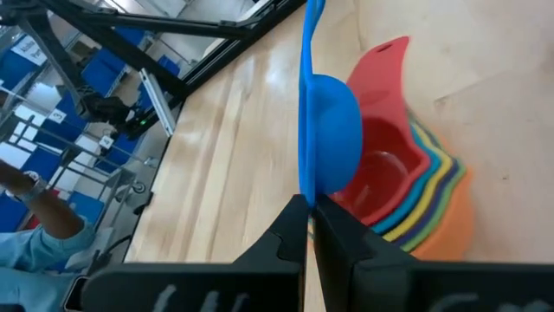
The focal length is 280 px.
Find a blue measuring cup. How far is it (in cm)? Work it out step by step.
Position in the image: (330, 117)
Edge pixels: (299, 103), (357, 103)
Span in the image = 357 − 299 = 58 px
Physical span ≈ 2.2 cm
Depth = focal length × physical span / span in the image = 280 × 2.2 / 58 = 10.6 cm
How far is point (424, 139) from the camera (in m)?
0.121
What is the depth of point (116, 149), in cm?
314.0
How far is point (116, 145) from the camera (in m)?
3.153
